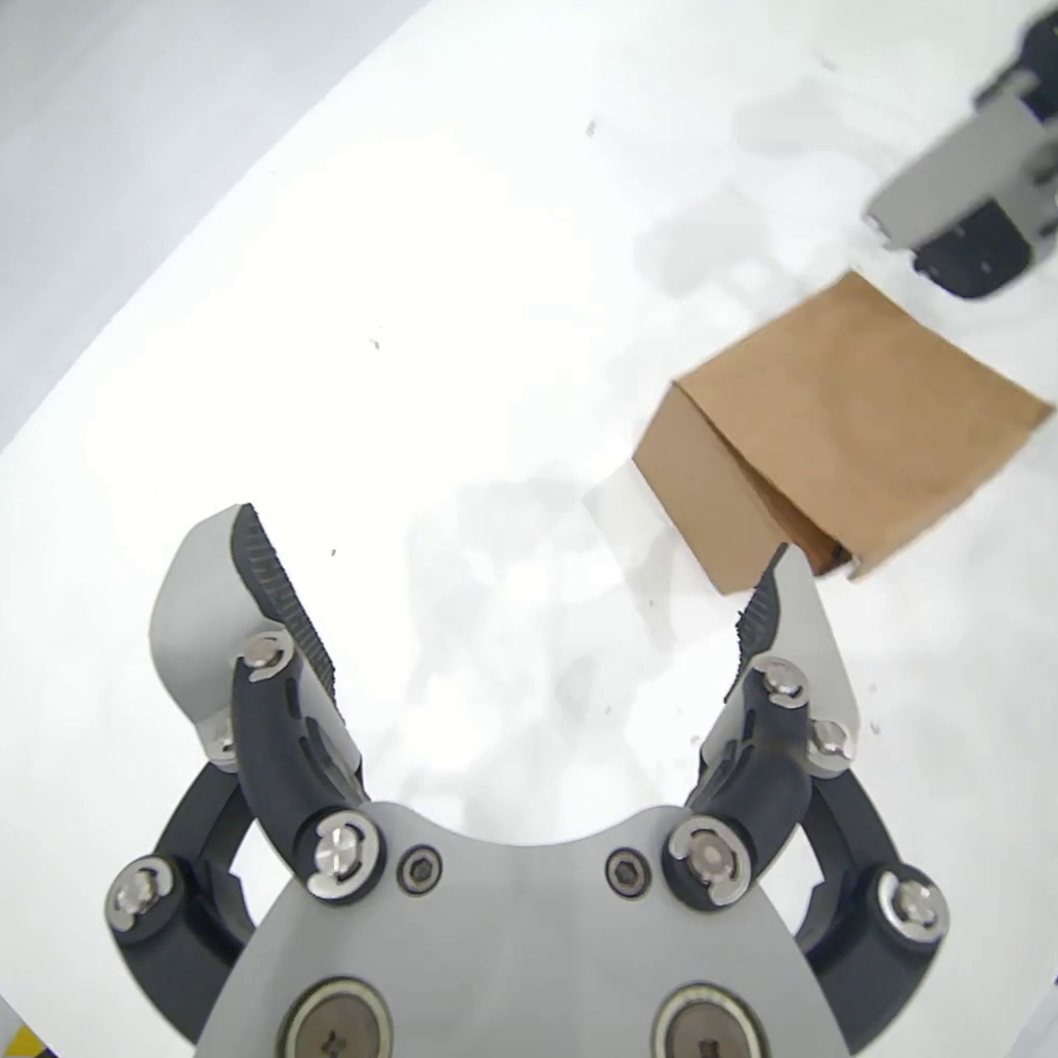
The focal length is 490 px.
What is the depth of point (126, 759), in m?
0.218
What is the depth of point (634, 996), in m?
0.049
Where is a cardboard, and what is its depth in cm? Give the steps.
Location: (841, 428)
Edges: (771, 322), (911, 539)
Size in the image = sqrt((911 - 771)**2 + (539 - 322)**2) = 258 px
Real size ~ 8.4 cm
Distance from the camera = focal length * real size / size in the image = 490 * 8.4 / 258 = 16.0 cm
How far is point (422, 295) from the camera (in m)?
0.258
